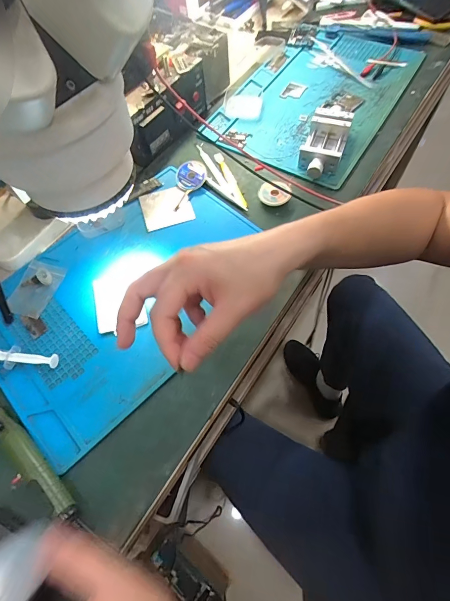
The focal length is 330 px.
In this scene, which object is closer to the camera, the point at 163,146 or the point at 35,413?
the point at 35,413

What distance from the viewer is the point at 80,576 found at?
0.210 m

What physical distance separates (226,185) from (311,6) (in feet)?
1.604

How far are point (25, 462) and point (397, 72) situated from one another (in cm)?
73.6

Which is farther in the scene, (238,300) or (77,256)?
(77,256)

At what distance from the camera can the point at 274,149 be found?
514 mm

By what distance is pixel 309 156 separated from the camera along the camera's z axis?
0.463 m

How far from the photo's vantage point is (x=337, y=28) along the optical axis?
2.035 ft

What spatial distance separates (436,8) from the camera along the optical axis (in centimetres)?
61.5

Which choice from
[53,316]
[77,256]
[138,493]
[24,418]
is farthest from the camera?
[77,256]

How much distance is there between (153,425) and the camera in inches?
13.05

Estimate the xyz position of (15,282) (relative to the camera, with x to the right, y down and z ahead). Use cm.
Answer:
(-26.6, -2.2, 42.6)

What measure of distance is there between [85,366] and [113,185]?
0.683 ft

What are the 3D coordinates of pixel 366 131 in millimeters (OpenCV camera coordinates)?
(211, -253, 501)

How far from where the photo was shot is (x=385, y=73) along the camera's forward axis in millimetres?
549

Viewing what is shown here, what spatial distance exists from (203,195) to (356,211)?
0.234 m

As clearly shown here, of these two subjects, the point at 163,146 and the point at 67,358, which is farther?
the point at 163,146

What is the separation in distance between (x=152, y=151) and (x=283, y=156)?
0.637 feet

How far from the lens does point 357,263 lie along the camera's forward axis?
35.8 centimetres

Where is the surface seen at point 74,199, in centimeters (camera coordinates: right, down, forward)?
(-10.9, -7.3, 24.2)

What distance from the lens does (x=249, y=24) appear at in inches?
28.53

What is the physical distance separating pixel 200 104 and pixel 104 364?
0.429 metres

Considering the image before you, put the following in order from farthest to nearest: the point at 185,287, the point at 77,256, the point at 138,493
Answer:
the point at 77,256, the point at 138,493, the point at 185,287
